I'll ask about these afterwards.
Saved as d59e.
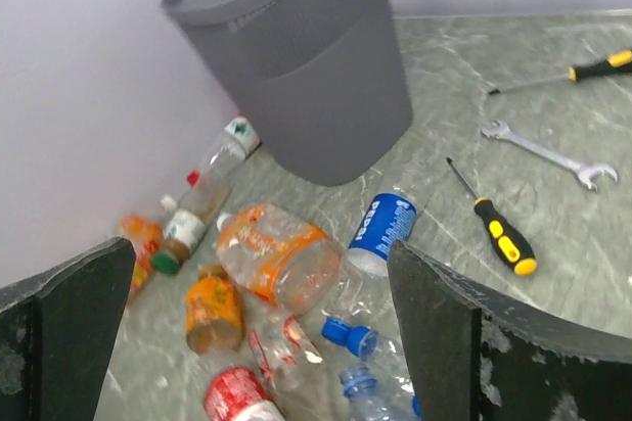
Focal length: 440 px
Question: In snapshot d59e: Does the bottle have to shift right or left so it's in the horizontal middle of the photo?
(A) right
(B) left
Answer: (A) right

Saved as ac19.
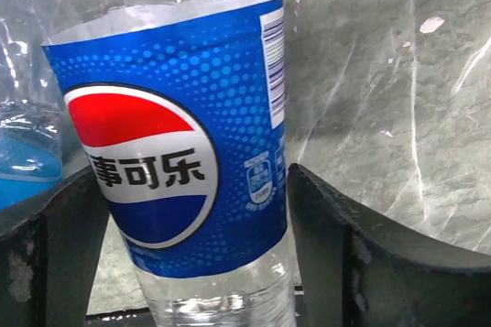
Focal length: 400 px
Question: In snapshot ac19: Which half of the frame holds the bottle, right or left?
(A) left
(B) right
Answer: (A) left

